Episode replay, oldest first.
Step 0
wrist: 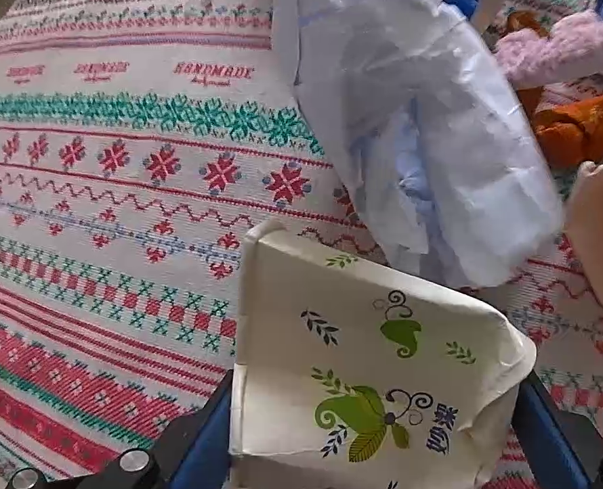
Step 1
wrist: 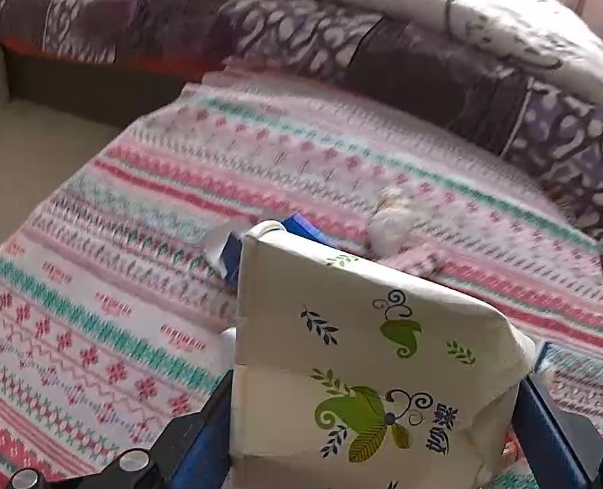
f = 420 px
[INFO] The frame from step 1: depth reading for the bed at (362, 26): 60.6 centimeters
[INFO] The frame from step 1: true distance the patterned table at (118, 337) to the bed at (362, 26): 57.1 centimeters
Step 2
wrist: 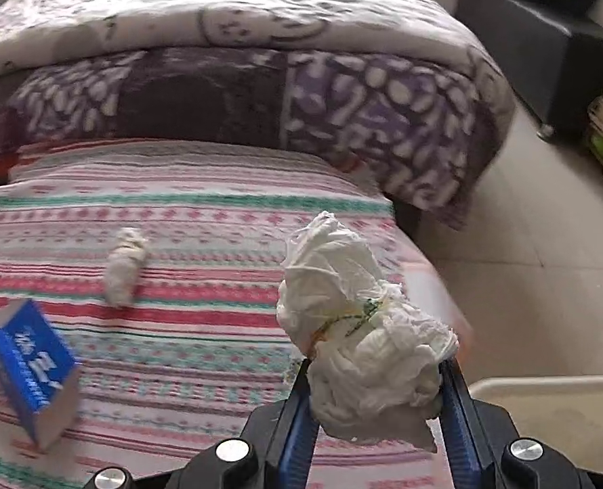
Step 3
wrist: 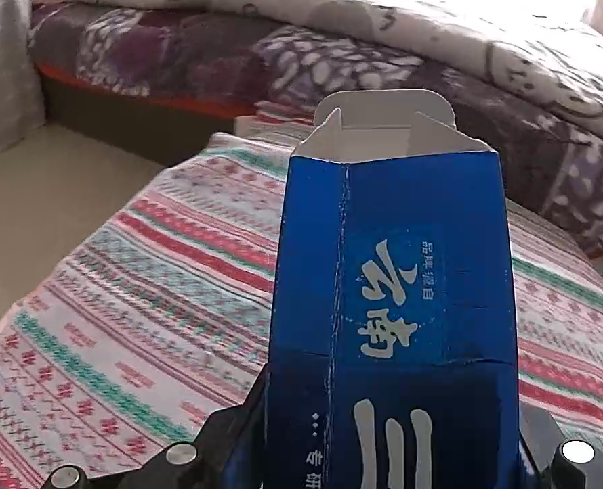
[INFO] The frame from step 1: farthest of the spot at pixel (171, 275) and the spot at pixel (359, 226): the spot at pixel (359, 226)
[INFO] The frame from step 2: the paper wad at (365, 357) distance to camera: 10.7 centimeters
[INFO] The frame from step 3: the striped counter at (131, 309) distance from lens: 36.0 centimeters
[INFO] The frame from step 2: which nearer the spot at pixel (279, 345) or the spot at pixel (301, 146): the spot at pixel (279, 345)
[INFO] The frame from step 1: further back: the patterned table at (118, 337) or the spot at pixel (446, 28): the spot at pixel (446, 28)
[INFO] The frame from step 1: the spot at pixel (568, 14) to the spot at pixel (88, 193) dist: 164.5 centimeters
